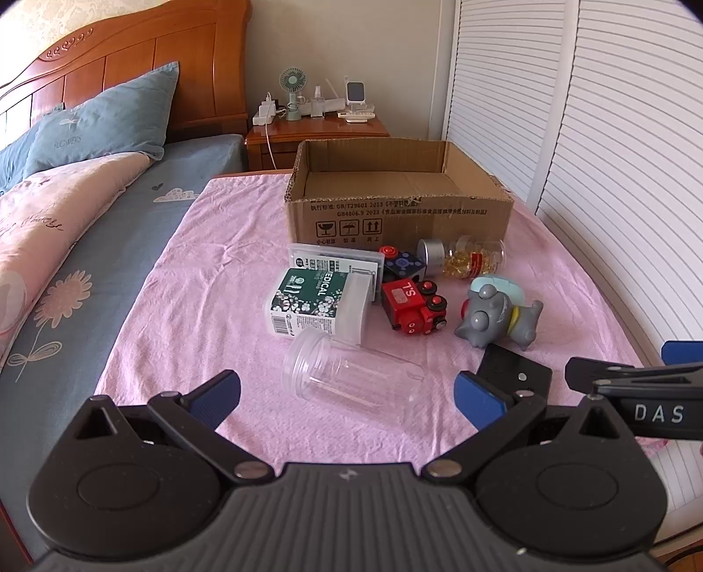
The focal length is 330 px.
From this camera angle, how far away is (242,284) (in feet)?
1.107

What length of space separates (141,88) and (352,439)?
123.3cm

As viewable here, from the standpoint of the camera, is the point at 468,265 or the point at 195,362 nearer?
the point at 195,362

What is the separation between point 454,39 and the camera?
0.999 metres

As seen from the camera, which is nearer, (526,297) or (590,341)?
(590,341)

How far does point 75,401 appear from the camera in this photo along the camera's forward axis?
29.2 centimetres

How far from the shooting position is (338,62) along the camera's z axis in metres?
1.098

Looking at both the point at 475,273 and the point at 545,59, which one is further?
the point at 545,59

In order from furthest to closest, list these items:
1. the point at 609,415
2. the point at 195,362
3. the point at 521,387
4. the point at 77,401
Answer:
the point at 77,401
the point at 195,362
the point at 521,387
the point at 609,415

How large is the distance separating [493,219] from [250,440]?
1.067 feet

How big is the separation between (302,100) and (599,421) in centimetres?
130.5

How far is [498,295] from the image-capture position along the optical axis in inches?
10.39

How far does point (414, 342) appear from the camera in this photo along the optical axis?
28.1 centimetres

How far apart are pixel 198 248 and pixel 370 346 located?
25.6 cm

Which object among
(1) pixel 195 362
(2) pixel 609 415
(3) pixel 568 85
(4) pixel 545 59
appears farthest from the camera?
(4) pixel 545 59

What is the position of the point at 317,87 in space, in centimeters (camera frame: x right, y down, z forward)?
(-10.6, -75.8, 101.8)

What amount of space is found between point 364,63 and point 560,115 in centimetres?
89.9

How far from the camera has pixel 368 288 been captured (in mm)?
271

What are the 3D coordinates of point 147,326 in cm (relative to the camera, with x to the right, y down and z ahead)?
(-20.4, 3.1, 29.1)

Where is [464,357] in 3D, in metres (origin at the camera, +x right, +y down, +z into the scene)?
(0.102, 0.053, 0.270)

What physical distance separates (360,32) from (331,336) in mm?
1338

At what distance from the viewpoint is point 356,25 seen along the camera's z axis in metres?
0.989

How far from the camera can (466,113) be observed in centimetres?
107.3
